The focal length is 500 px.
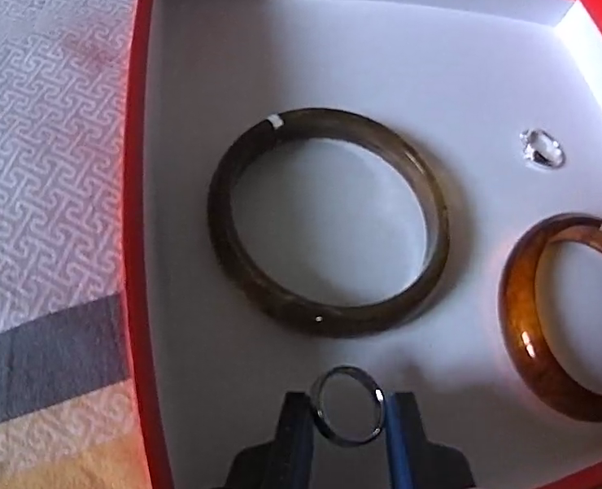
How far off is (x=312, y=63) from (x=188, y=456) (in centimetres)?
14.4

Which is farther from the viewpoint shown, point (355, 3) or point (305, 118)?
point (355, 3)

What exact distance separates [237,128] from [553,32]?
0.180 m

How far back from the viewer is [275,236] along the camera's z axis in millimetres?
145

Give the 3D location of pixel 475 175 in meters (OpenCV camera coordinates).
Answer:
(0.063, -0.026, 0.173)

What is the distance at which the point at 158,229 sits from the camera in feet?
0.449

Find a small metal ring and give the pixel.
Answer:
(350, 416)

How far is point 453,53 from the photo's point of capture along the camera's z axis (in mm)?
203

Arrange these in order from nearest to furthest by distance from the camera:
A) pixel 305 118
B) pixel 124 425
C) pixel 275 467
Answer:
pixel 275 467
pixel 124 425
pixel 305 118

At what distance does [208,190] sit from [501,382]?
104mm

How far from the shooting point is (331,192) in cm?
15.6

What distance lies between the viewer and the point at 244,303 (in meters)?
0.135

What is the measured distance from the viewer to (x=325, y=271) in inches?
5.59

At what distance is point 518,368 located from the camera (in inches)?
5.46

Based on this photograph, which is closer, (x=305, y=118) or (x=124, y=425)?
(x=124, y=425)

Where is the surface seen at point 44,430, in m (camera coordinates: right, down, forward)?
(-0.067, 0.046, 0.109)

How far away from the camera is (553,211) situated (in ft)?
0.562

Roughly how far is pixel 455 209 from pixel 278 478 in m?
0.113
